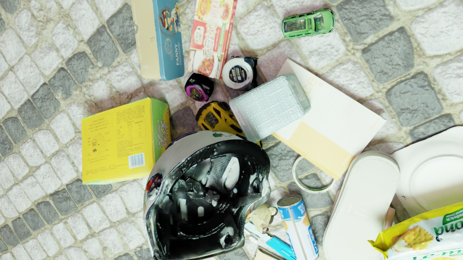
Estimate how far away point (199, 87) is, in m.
0.651
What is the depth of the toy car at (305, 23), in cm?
57.5
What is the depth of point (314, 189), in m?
0.650
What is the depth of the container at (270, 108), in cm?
59.9
